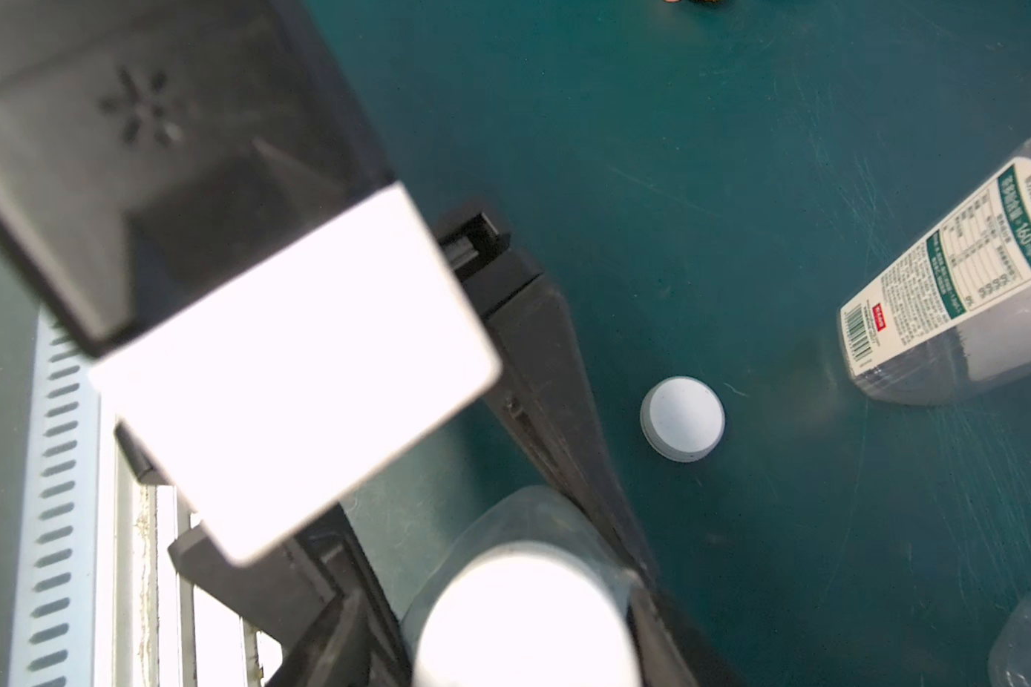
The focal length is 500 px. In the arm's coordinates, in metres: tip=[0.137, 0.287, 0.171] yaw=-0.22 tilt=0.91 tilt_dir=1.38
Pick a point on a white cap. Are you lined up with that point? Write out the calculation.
White cap: pixel (681, 415)
Spot straight below the gripper: (489, 625)
Offset right in the picture ≈ 0.096 m
Offset up in the picture ≈ 0.086 m
Picture right, in the arm's axes = (cos(yaw), sin(yaw)) = (cos(-0.22), sin(-0.22)) = (0.976, -0.218)
Picture up, in the arm's axes = (-sin(yaw), cos(yaw)) = (0.218, 0.976)
Move = offset right × picture right + offset up × picture up = 0.096 × (0.976, -0.218) + 0.086 × (0.218, 0.976) = (0.112, 0.063) m
Goal = tip + move = (0.137, 0.287) + (0.112, 0.063) = (0.249, 0.350) m
Length of the move = √(0.112² + 0.063²) = 0.129 m
Lined up (within 0.02 m)? 0.129 ≥ 0.02, so no
